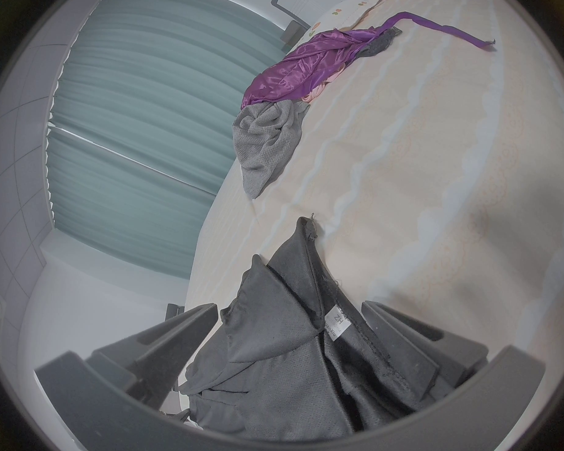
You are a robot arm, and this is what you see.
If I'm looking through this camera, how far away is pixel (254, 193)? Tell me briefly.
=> Pixel (254, 193) is at a depth of 13.0 inches.
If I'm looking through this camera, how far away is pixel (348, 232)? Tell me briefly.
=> Pixel (348, 232) is at a depth of 5.0 inches.
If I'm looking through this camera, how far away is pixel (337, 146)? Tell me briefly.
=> Pixel (337, 146) is at a depth of 6.8 inches.
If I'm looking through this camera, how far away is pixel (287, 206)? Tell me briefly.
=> Pixel (287, 206) is at a depth of 8.7 inches.
